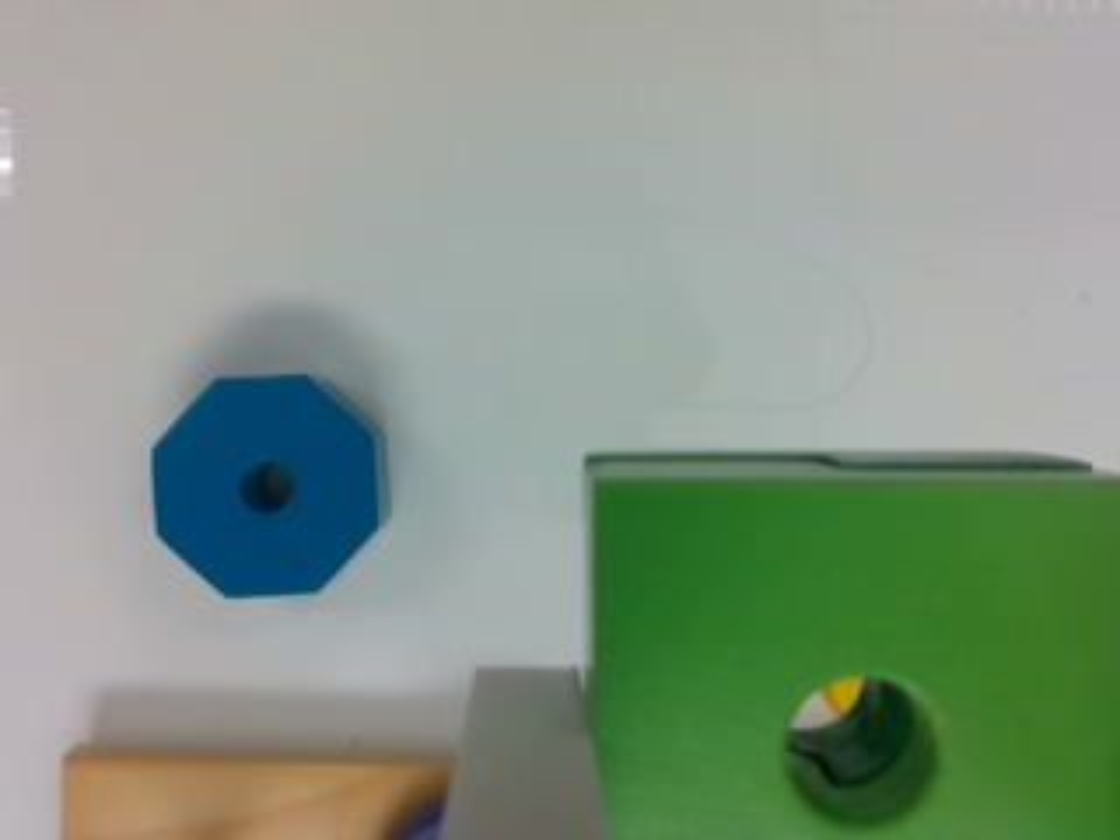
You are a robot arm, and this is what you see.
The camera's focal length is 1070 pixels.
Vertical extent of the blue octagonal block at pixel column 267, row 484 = 1.1in.
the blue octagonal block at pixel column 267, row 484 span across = 2.6in.
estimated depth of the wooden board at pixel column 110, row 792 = 13.7in.
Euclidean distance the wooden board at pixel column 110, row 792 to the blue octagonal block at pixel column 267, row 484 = 4.3in.
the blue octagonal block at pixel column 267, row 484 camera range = 14.2in.
